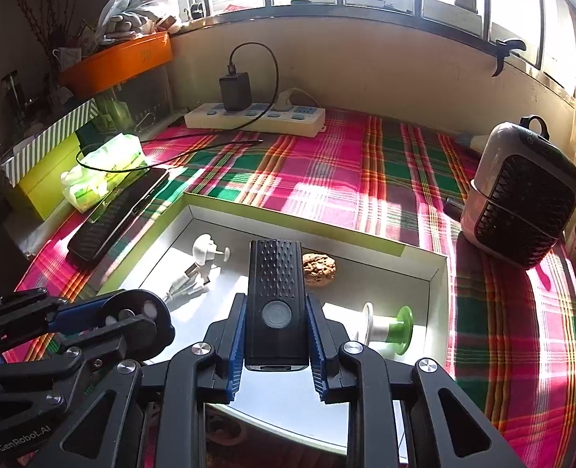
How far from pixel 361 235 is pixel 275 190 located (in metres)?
0.127

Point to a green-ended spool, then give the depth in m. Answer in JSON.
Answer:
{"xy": [386, 327], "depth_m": 0.136}

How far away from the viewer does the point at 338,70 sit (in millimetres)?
393

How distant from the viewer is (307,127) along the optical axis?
1.164 feet

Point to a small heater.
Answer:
[523, 213]

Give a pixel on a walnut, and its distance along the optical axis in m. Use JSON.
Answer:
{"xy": [319, 269], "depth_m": 0.177}

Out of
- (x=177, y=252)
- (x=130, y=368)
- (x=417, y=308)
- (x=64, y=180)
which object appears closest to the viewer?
(x=130, y=368)

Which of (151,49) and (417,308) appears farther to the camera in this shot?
(151,49)

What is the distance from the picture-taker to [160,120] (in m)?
0.481

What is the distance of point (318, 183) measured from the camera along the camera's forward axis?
0.932ft

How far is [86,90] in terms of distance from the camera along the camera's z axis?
12.24 inches

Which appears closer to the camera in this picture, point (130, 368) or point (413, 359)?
point (130, 368)

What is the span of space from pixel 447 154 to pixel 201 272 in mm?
405

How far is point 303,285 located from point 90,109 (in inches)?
18.85

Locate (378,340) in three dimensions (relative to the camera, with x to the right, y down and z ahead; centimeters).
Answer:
(5.6, 6.5, 13.6)

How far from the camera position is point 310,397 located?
137 mm

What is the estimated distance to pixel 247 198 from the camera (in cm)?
26.8

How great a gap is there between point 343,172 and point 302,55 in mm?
285

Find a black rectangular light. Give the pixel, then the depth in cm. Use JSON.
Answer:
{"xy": [275, 302], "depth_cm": 10.9}

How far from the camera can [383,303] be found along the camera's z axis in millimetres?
179

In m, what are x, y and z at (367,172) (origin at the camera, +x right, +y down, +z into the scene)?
(0.100, -0.077, 0.298)
